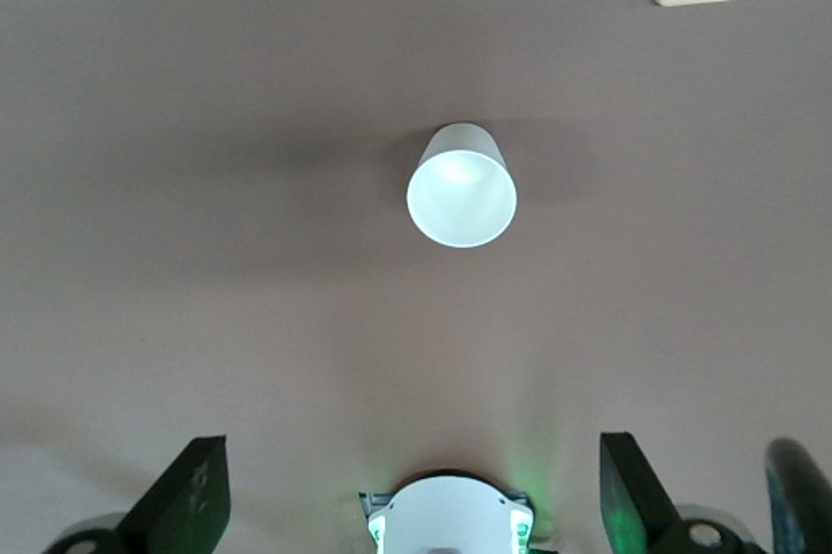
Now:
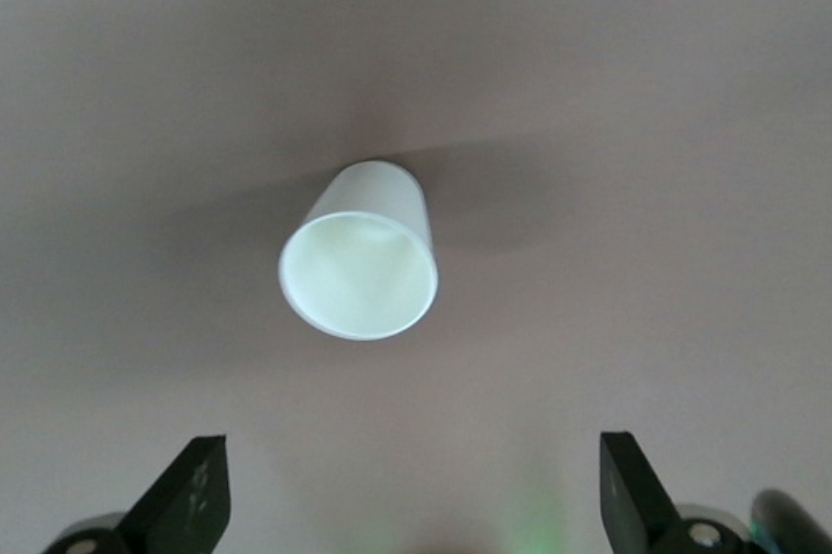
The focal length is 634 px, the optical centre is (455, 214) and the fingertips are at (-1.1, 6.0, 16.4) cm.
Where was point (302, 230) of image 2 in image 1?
[431, 160]
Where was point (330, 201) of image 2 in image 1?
[445, 144]
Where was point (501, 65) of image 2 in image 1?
[572, 65]
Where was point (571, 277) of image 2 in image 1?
[598, 232]
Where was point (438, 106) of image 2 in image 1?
[521, 89]
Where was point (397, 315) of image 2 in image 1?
[478, 233]
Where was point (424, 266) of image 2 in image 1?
[507, 199]
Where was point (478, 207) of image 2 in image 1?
[537, 169]
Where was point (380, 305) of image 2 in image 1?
[466, 225]
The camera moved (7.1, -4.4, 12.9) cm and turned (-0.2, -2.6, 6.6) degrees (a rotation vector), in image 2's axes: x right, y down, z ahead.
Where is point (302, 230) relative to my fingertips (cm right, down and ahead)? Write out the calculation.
Match in image 1: (431, 160)
Lens distortion: small
With the camera's turn undone = (431, 160) rotated by (0.2, 2.6, -6.6) degrees = (454, 159)
Disparity in x = 454 - 302 = 152 px
Pixels from centre = 454 - 455 = -1 px
Depth = (focal length * move right - pixels from centre * move ahead) / disparity = (634 * 7.1 - (-1) * 12.9) / 152 = (4501.4 - (-12.9)) / 152 = 4514.3 / 152 = 29.7 cm
Right of the camera = (x - centre x) * depth / focal length = (302 - 455) * 29.7 / 634 = -7.2 cm
Down from the camera = (y - centre y) * depth / focal length = (230 - 214) * 29.7 / 634 = 0.7 cm
From the fingertips = (right, down, depth) - fingertips = (-7.2, 0.7, 29.7) - (-1.1, 6.0, 16.4) = (-6.1, -5.3, 13.3) cm
Between the fingers? no
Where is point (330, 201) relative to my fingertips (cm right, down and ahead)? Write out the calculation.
Match in image 1: (445, 144)
Lens distortion: small
With the camera's turn undone = (445, 144) rotated by (0.2, 2.6, -6.6) degrees = (466, 142)
Disparity in x = 466 - 330 = 136 px
Pixels from centre = 466 - 455 = 11 px
Depth = (focal length * move right - pixels from centre * move ahead) / disparity = (634 * 7.1 - 11 * 12.9) / 136 = (4501.4 - 141.9) / 136 = 4359.5 / 136 = 32.1 cm
Right of the camera = (x - centre x) * depth / focal length = (330 - 455) * 32.1 / 634 = -6.3 cm
Down from the camera = (y - centre y) * depth / focal length = (201 - 214) * 32.1 / 634 = -0.7 cm
From the fingertips = (right, down, depth) - fingertips = (-6.3, -0.7, 32.1) - (-1.1, 6.0, 16.4) = (-5.2, -6.7, 15.7) cm
Between the fingers? no
